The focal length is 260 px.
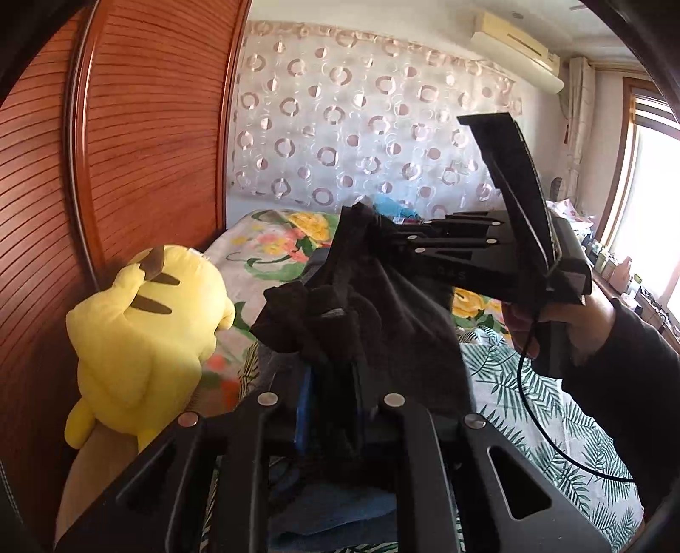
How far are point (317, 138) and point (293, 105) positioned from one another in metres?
0.305

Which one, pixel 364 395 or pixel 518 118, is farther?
pixel 518 118

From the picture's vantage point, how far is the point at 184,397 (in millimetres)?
345

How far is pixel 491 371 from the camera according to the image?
30.4 cm

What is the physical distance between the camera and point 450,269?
0.514ft

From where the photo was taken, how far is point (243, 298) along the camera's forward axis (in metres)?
0.633

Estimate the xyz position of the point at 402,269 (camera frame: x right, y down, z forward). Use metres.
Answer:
(0.056, -0.014, 0.210)

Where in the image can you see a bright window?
(655, 204)

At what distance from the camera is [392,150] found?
1.657m

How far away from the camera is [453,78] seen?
128.6cm

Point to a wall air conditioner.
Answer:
(516, 46)

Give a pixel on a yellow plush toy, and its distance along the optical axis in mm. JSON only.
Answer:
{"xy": [144, 327], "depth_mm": 325}

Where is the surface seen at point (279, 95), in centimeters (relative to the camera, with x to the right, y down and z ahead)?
(-37.7, -134.1, 145.5)

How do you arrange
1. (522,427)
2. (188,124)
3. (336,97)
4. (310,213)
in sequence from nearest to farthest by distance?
(522,427), (188,124), (310,213), (336,97)

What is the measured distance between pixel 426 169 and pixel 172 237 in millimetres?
1708

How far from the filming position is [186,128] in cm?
59.1

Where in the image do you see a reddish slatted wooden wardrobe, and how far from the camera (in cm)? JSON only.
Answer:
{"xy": [140, 127], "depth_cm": 40.3}

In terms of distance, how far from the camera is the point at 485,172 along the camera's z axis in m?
1.624

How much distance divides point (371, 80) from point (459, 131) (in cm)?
72.6

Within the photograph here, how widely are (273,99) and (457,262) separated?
1923mm

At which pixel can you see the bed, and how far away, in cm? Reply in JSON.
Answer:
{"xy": [531, 383], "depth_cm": 28.9}

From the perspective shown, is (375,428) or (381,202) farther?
(381,202)
